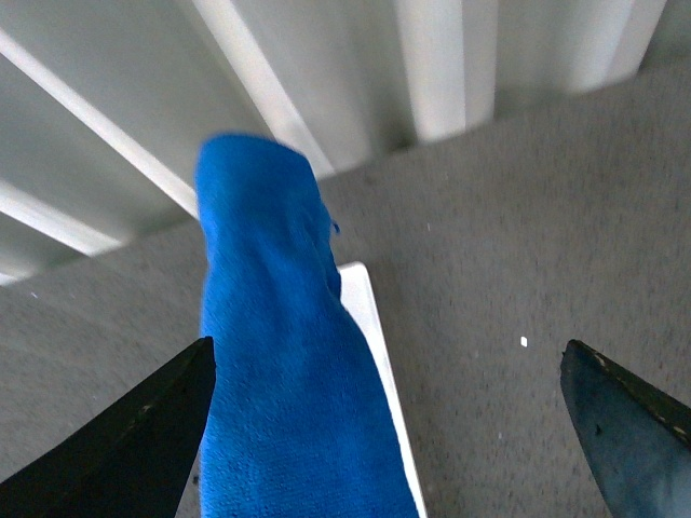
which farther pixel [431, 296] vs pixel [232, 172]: pixel [431, 296]
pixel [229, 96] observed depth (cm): 42
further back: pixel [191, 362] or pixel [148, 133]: pixel [148, 133]
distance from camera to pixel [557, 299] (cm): 36
